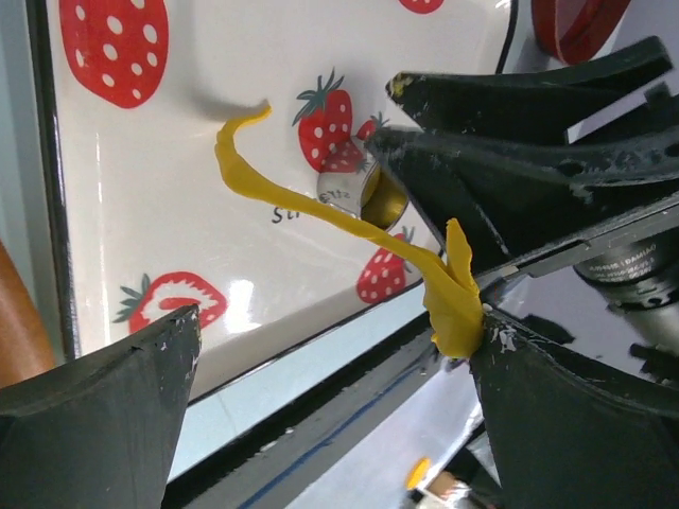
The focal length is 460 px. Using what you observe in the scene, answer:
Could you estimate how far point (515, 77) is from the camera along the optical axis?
0.22 metres

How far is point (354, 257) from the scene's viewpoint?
362 mm

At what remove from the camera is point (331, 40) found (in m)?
0.24

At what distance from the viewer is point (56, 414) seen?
7.2cm

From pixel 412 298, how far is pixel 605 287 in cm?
28.1

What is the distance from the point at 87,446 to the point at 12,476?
0.02 m

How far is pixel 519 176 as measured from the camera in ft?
0.58

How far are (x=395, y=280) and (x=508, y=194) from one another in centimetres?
24.1

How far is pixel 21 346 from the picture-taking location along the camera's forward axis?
0.17m

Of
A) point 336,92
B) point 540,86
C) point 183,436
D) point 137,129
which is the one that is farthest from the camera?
point 183,436

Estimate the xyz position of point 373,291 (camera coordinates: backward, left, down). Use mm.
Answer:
(-396, -30, 32)

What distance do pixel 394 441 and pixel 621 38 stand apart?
70.9cm

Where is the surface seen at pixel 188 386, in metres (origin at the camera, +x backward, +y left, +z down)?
(-0.136, 0.045, 0.040)

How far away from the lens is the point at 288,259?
0.977ft

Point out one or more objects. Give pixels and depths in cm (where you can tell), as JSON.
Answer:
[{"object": "thin yellow dough strip", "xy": [451, 302], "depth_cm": 13.1}, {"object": "small metal ring cutter", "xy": [342, 189]}]

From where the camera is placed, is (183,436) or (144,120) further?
(183,436)

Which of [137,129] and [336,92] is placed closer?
[137,129]

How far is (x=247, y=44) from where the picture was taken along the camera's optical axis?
8.18 inches
